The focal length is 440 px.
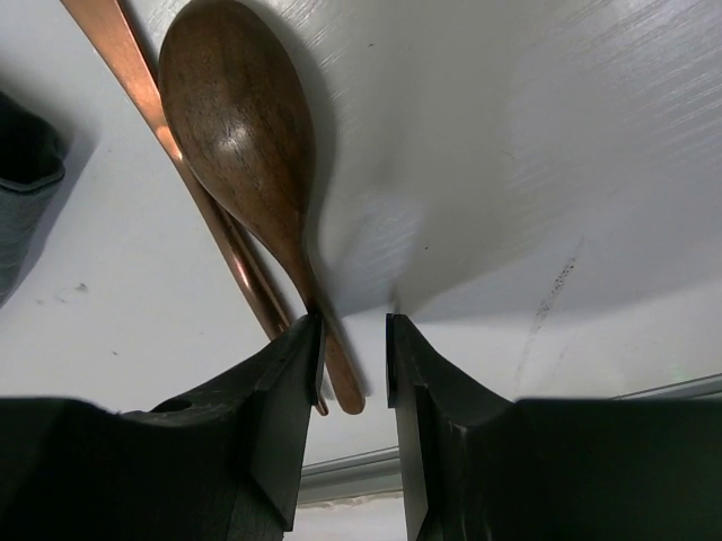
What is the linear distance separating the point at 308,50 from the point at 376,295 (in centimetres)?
7.8

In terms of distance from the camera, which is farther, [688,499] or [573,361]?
[573,361]

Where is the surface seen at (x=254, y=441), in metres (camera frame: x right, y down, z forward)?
(-0.018, 0.027, 0.067)

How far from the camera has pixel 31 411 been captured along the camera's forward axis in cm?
3.3

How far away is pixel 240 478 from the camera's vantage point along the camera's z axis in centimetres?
6.2

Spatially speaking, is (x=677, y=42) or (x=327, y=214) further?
(x=327, y=214)

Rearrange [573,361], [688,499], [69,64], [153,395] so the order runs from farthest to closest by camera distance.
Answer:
[153,395], [573,361], [69,64], [688,499]

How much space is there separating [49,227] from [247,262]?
6.5 centimetres

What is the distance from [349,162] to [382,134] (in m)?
0.01

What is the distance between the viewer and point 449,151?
10.3 cm

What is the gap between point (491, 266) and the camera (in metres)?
0.13

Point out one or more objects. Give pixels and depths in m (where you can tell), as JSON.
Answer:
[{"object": "copper knife", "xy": [169, 135]}, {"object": "wooden spoon", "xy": [243, 135], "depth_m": 0.088}]

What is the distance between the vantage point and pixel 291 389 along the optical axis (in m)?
0.10

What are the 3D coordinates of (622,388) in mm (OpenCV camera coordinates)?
(96, 46, 168)

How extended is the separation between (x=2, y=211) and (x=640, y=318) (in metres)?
0.18

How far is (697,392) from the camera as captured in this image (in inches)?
6.40

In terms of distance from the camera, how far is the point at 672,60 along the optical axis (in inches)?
3.28

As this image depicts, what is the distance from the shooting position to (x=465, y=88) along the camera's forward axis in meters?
0.09
